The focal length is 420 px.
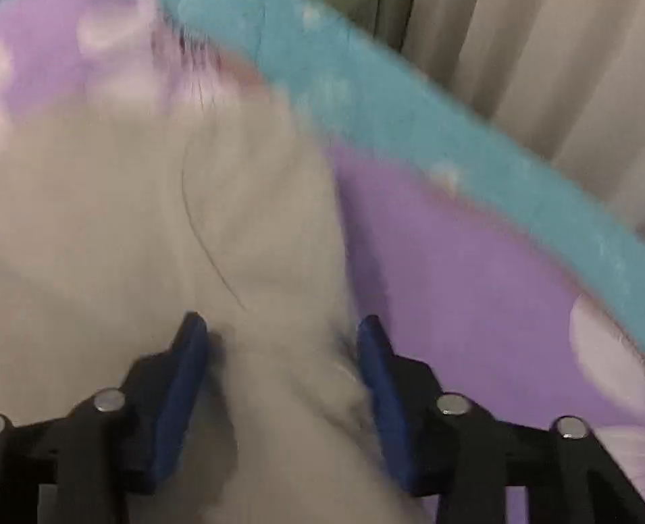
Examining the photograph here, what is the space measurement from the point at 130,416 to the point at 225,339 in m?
0.051

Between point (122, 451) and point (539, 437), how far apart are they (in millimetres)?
86

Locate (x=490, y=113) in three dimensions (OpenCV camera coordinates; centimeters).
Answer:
(27.2, -22.8, 59.4)

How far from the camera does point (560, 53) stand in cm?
44.7

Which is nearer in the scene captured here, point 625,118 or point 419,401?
point 419,401

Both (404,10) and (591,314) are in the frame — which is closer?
(591,314)

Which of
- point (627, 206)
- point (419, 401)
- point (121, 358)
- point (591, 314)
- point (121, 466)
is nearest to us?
point (121, 466)

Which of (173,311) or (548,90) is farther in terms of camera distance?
(548,90)

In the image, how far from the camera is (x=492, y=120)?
60.1cm

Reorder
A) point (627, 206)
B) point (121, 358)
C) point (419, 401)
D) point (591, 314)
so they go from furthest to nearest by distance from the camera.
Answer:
point (627, 206)
point (591, 314)
point (121, 358)
point (419, 401)

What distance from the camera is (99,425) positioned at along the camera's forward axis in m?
0.068

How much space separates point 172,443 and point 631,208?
0.634 meters

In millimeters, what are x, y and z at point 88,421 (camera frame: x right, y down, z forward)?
(-45, 33, 69)

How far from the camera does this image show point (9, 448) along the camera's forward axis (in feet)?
0.192

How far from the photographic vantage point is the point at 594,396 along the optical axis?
6.42 inches

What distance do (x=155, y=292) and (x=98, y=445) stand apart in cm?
7.7

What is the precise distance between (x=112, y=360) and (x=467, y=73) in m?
0.629

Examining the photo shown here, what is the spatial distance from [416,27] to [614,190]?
1.268 ft

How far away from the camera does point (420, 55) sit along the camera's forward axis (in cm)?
58.8

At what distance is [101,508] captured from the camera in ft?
0.166

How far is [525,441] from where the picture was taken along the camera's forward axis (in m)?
0.076

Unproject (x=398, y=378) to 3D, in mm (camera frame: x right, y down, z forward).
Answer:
(18, 27, 94)

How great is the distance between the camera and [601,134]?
0.465 metres
